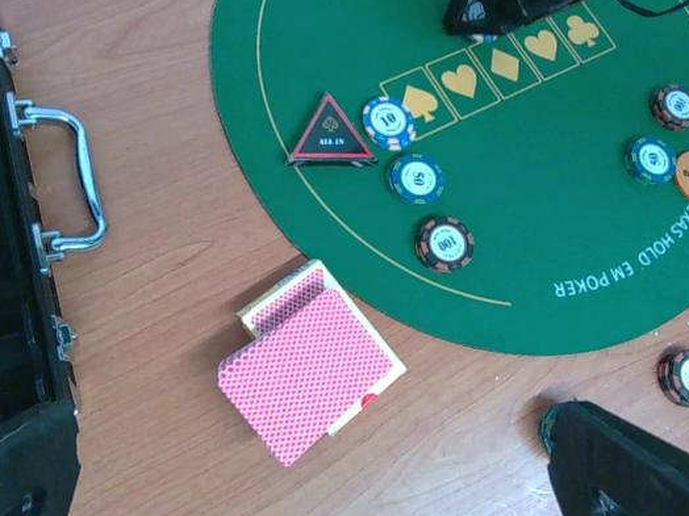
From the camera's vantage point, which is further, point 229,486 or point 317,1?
point 317,1

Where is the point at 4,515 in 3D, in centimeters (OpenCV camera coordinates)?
(-5.0, 3.8, 7.2)

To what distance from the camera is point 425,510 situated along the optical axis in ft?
1.092

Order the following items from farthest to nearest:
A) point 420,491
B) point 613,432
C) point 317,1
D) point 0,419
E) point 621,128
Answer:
point 621,128 → point 317,1 → point 420,491 → point 0,419 → point 613,432

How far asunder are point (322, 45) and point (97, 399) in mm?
307

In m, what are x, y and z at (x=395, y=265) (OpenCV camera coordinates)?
(0.035, 0.006, 0.371)

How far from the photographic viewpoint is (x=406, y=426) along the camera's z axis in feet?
1.131

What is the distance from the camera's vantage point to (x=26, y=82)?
0.349 m

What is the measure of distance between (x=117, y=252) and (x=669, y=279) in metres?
0.414

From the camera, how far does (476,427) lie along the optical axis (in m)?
0.354

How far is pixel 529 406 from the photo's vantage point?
0.366m

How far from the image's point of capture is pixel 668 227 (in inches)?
16.89

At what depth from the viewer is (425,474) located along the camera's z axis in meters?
0.339

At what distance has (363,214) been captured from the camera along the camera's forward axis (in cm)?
37.6

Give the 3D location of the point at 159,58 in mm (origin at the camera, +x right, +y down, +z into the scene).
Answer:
(-140, -151, 376)

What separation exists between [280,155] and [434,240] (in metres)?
0.127

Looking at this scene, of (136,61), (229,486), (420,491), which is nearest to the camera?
(229,486)

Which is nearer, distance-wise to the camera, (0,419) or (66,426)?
(66,426)

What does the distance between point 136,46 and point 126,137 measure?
77mm

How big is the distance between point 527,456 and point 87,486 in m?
0.283

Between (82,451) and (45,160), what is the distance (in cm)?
19.3

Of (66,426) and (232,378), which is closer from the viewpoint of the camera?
(66,426)

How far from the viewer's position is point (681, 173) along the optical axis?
44.2 cm
